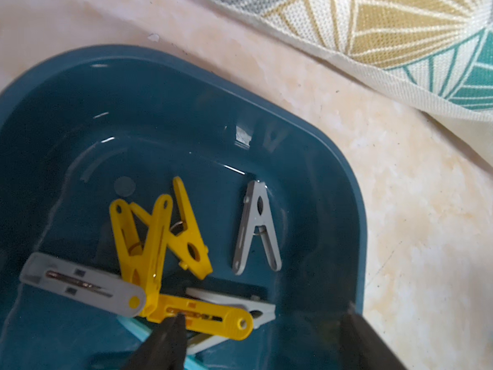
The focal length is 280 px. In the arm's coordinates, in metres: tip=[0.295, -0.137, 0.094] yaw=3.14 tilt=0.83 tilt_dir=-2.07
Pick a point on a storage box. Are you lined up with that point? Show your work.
Storage box: at (355, 201)
Going straight down, the gripper lands at: (210, 301)
Offset right in the image ≈ 0.066 m
Offset up in the image ≈ 0.048 m
Image right, in the arm's axes = (cos(yaw), sin(yaw)) = (cos(3.14), sin(3.14)) = (-1.000, 0.002)
Image up, in the arm's axes = (-sin(yaw), cos(yaw)) = (-0.002, -1.000)
Move = offset right · image right + offset up · image up = 0.066 · (-1.000, 0.002) + 0.048 · (-0.002, -1.000) = (-0.066, -0.048) m
Target = tip + move = (0.295, -0.137) + (-0.066, -0.048) = (0.229, -0.185) m
Distance to move = √((-0.066)² + (-0.048)²) = 0.082 m
Lined up (within 0.02 m)? 0.082 ≥ 0.02, so no
